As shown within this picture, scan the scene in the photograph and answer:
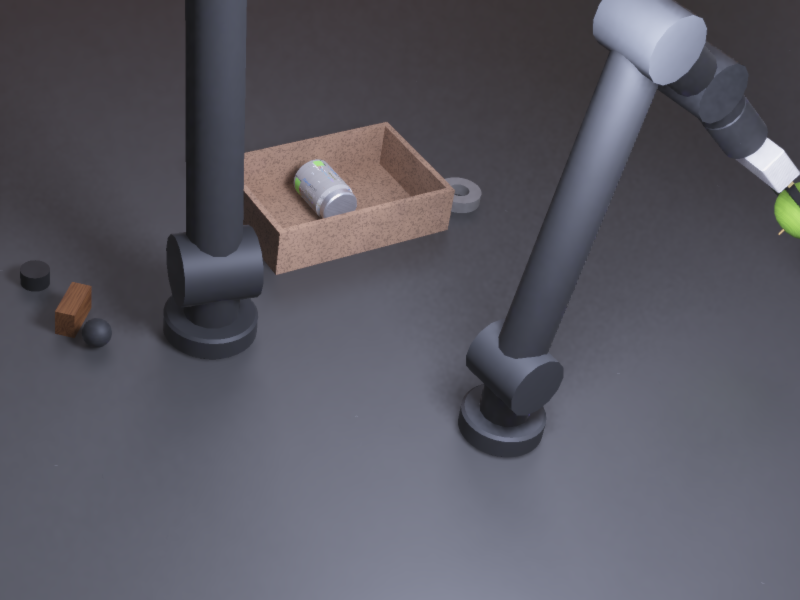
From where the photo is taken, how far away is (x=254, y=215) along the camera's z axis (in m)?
2.248

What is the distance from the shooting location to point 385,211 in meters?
2.279

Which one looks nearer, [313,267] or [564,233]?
[564,233]

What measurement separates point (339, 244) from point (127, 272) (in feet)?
1.019

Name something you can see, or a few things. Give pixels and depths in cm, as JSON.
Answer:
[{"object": "jar", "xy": [324, 189], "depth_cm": 231.3}, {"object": "ball", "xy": [96, 332], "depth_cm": 203.7}]

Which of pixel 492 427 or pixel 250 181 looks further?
pixel 250 181

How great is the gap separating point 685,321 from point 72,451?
0.919 metres

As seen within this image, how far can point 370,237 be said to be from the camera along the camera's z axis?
7.531 ft

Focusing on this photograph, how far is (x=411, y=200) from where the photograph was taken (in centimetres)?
229.6

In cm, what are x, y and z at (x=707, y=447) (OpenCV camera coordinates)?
(41.2, 19.8, 206.9)

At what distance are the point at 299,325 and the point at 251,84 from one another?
636 millimetres

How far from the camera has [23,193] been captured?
2308 millimetres

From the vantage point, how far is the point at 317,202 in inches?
91.18

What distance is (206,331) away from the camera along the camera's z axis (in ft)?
6.774

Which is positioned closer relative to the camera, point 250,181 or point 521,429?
point 521,429

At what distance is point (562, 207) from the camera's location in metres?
1.827

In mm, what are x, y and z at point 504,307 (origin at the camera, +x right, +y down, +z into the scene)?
(152, 11, 2247)

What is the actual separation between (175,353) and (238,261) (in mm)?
164
